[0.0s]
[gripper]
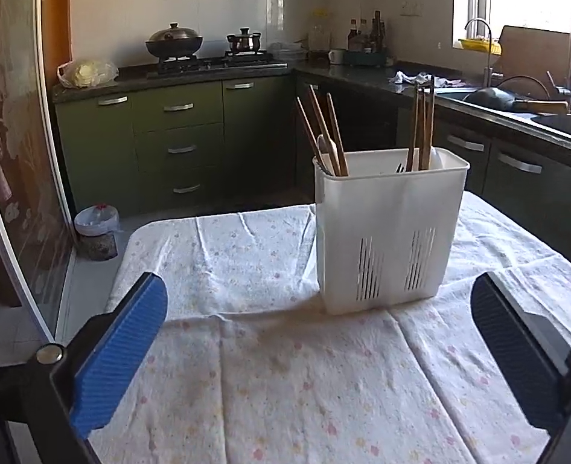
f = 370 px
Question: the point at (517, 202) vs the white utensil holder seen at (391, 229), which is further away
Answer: the point at (517, 202)

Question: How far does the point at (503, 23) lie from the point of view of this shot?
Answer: 123.5 cm

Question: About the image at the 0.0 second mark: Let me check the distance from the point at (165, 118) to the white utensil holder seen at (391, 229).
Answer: 163.2 cm

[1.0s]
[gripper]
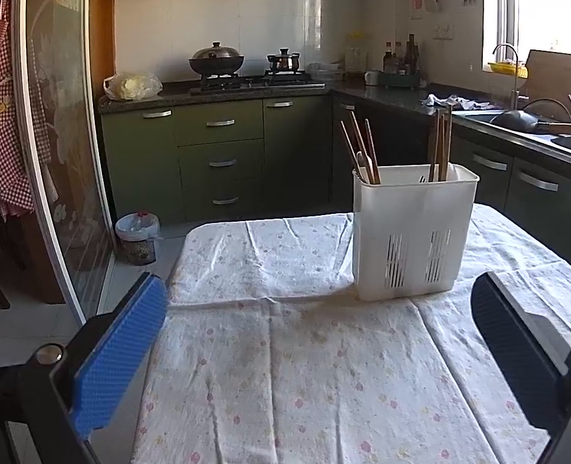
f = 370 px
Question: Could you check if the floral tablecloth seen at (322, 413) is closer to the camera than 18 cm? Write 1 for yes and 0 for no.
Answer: 0

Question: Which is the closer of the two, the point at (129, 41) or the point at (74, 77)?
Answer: the point at (74, 77)

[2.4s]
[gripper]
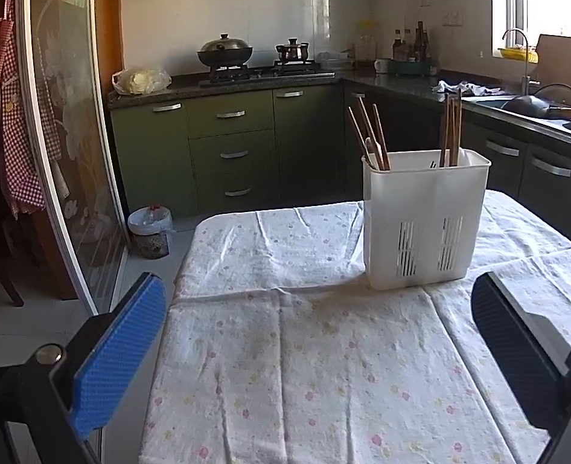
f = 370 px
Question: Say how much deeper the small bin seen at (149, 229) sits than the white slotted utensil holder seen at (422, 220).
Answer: 138.6 cm

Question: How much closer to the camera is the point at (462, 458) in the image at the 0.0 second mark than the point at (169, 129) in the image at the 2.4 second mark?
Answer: 157.2 cm

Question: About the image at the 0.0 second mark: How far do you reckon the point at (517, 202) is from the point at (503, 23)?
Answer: 103.8 cm

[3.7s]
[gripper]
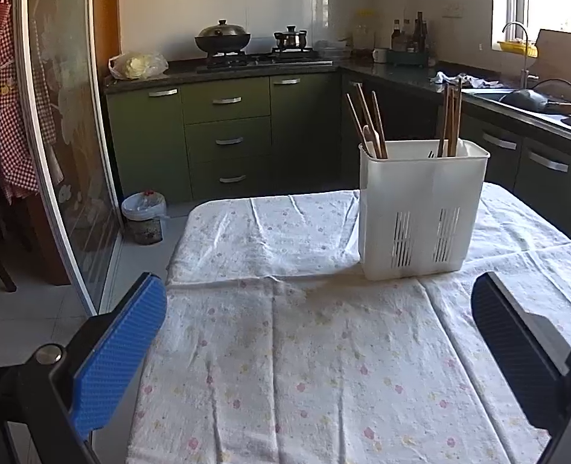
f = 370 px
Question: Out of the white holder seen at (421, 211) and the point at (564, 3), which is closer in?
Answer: the white holder seen at (421, 211)

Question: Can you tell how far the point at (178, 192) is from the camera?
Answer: 199.5 cm

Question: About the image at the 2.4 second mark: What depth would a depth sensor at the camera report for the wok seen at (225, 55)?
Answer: 183.5 cm

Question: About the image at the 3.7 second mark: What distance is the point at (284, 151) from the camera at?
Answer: 202.6 cm

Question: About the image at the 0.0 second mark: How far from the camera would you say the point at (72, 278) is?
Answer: 154.7 cm

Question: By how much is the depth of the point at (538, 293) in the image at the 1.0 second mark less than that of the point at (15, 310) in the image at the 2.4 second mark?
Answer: 100.4 cm

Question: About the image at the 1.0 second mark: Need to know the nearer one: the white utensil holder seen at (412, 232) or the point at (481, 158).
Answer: the white utensil holder seen at (412, 232)

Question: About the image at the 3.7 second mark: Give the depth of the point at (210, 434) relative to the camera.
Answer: 27.2 cm

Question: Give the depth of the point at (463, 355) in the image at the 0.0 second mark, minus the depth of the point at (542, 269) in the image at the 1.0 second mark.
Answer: -14.2 cm

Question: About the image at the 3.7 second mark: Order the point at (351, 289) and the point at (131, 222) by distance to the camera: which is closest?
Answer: the point at (351, 289)

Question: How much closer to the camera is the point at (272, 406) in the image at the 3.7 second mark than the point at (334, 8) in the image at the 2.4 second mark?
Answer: 187.6 cm

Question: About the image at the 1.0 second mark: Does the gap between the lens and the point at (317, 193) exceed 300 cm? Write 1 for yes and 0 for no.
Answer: 0

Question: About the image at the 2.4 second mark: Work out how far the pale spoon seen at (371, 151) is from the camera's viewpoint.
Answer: 41.6 cm

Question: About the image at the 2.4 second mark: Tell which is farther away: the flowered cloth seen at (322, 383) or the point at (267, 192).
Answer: the point at (267, 192)

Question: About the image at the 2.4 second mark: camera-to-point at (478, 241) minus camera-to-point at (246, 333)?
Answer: 11.0 cm

